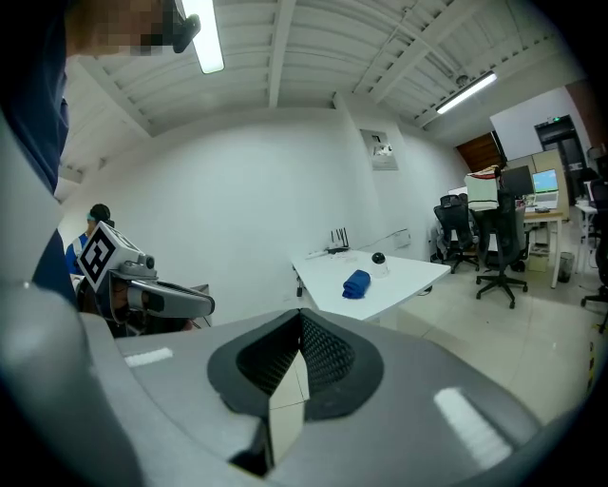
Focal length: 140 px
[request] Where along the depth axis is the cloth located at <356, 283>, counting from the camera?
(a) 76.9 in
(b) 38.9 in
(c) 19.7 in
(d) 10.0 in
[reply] (c)
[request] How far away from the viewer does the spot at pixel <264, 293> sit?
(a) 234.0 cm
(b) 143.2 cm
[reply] (b)
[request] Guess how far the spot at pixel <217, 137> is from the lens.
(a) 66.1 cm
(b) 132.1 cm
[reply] (b)
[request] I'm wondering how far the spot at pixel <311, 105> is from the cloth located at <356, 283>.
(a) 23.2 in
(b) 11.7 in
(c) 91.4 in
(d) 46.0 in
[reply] (c)
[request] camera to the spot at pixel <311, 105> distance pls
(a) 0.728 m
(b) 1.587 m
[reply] (b)
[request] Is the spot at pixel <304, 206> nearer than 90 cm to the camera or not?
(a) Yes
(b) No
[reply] (b)
